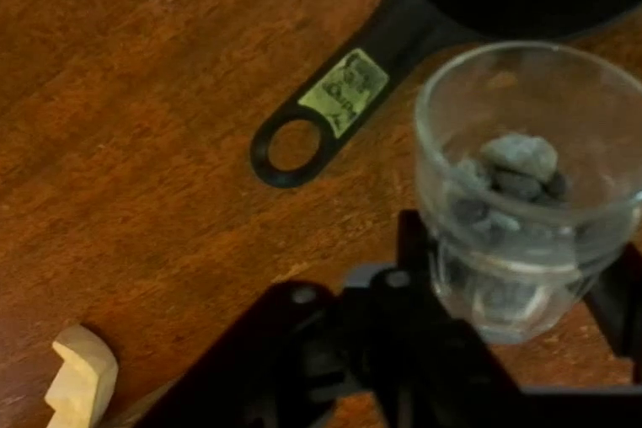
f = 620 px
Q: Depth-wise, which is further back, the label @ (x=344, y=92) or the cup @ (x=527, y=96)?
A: The label is farther.
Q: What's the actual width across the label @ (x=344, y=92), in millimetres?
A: About 16 millimetres.
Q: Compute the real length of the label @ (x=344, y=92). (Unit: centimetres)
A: About 2.4 centimetres.
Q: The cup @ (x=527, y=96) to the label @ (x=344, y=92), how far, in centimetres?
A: 5.9 centimetres
